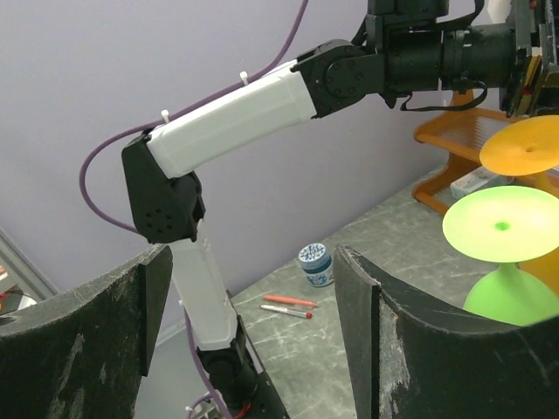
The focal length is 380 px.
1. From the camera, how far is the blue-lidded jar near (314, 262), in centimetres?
77.3cm
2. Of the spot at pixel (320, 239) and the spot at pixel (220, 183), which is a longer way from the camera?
the spot at pixel (320, 239)
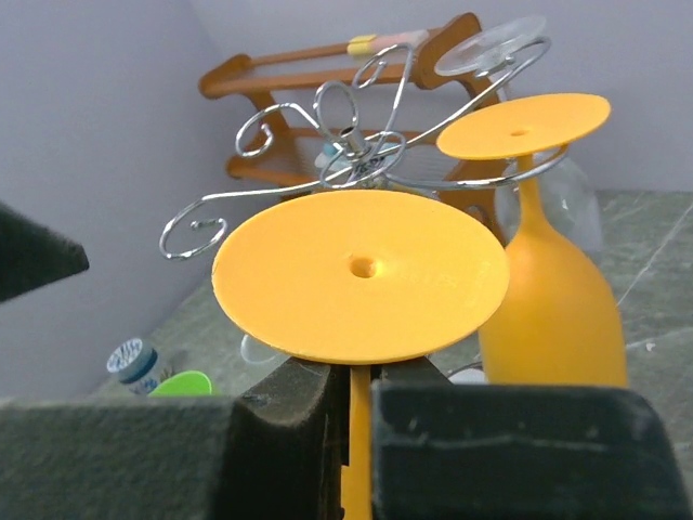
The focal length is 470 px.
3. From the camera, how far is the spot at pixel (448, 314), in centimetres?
10.4cm
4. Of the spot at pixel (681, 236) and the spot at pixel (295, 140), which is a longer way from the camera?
the spot at pixel (295, 140)
